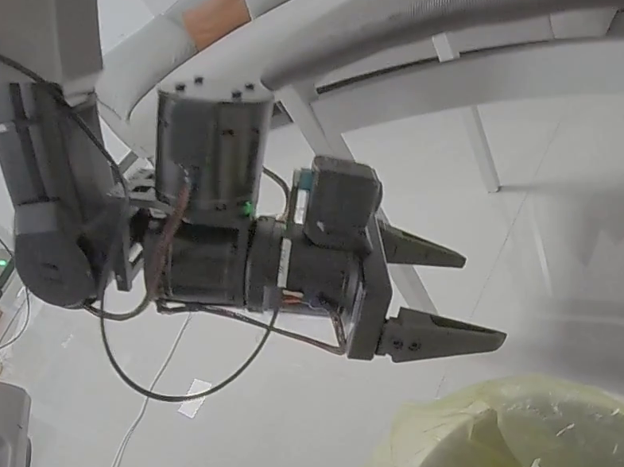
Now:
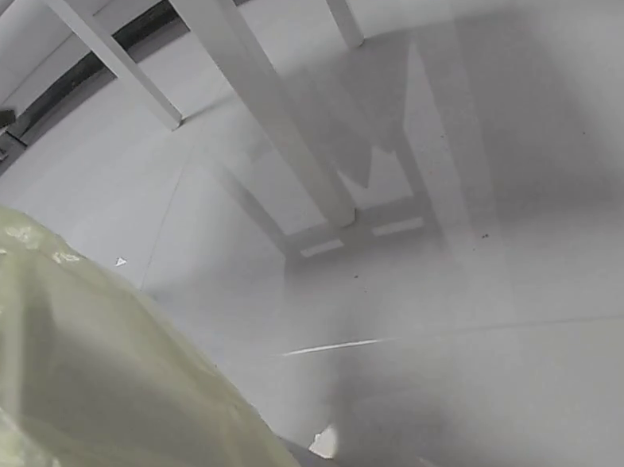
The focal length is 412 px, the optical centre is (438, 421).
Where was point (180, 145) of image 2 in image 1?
[503, 212]
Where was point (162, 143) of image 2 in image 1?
[484, 200]
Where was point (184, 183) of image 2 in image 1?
[506, 251]
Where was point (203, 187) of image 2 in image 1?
[528, 266]
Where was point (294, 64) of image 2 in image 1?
[606, 181]
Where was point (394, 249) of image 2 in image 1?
out of view
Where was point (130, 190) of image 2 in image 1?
[444, 230]
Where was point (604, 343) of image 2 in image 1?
out of view
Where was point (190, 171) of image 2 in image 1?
[512, 244]
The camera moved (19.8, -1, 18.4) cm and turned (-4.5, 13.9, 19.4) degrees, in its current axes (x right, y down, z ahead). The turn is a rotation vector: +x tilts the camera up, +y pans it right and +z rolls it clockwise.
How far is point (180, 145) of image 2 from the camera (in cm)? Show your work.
Match in image 1: (503, 212)
Lens distortion: too large to triangulate
Depth by eye ≈ 50.7 cm
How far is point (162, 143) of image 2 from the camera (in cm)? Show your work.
Match in image 1: (484, 200)
Lens distortion: too large to triangulate
Depth by eye ≈ 53.1 cm
